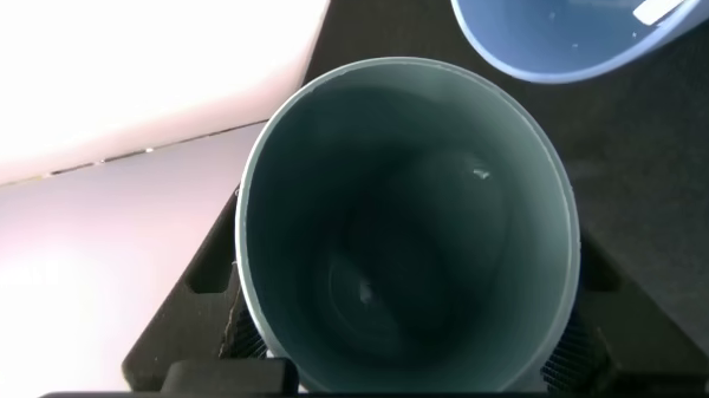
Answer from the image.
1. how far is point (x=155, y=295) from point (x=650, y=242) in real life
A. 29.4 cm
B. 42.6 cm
B. 42.6 cm
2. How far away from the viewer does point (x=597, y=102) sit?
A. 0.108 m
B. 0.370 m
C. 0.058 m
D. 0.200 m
D. 0.200 m
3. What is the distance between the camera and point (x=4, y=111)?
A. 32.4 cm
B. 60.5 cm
A. 32.4 cm
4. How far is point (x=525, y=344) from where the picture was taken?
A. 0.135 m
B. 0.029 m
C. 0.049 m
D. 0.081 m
D. 0.081 m
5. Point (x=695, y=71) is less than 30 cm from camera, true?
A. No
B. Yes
B. Yes
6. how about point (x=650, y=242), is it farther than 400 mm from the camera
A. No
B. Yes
A. No
